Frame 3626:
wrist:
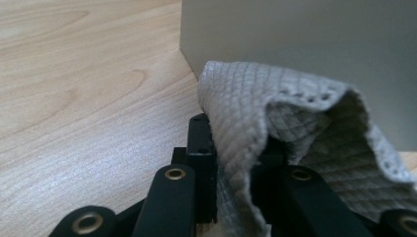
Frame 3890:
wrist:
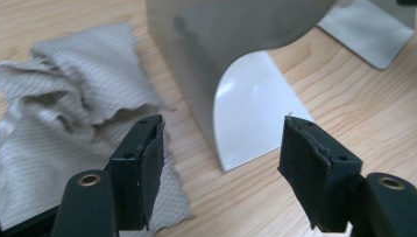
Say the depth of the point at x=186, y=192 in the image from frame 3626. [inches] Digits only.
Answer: 2.6
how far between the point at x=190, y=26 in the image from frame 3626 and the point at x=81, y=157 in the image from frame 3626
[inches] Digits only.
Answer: 3.5
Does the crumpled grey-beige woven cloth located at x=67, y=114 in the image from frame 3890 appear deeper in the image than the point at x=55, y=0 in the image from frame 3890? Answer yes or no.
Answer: no
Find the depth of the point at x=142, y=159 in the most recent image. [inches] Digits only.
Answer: 2.9
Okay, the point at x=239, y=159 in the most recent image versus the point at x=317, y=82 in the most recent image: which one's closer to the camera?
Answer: point at x=239, y=159 in the most recent image
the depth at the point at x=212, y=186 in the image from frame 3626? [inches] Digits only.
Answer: 3.3
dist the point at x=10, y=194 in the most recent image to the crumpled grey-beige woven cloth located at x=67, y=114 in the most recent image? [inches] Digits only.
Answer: 2.4
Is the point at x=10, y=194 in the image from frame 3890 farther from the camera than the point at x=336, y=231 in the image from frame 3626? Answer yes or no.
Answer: yes
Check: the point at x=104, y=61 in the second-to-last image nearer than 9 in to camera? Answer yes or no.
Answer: yes
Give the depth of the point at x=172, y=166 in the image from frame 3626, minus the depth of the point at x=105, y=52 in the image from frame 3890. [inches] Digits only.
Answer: -2.8
